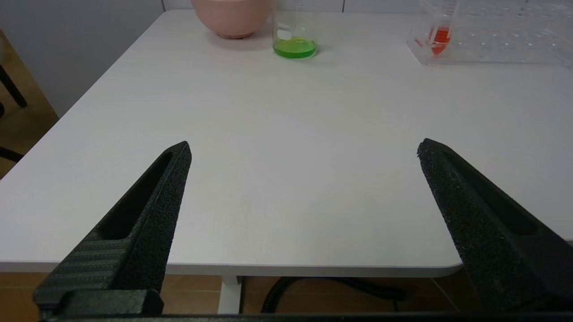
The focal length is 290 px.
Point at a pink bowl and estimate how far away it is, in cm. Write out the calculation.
Position in the image: (233, 17)
Endpoints: (199, 19), (266, 19)
Span in the image = 266 - 199 = 67 px
True span ≈ 11.4 cm
Depth = focal length · true span / span in the image = 290 · 11.4 / 67 = 49.3 cm
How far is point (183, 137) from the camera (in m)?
0.32
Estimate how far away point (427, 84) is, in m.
0.42
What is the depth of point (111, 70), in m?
0.43
